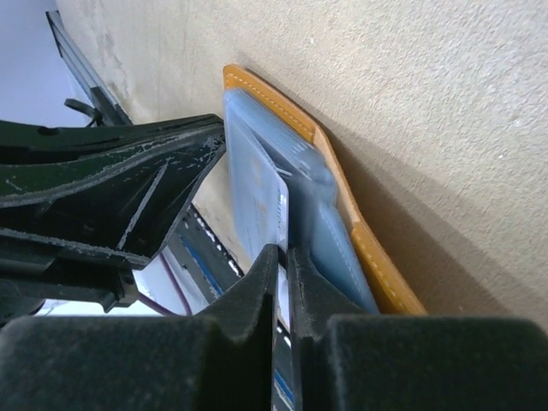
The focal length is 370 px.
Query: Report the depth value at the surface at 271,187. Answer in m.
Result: 0.146
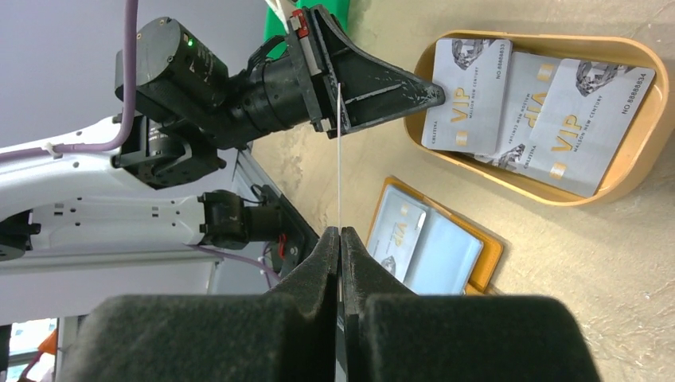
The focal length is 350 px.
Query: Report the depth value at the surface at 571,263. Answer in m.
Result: 0.245
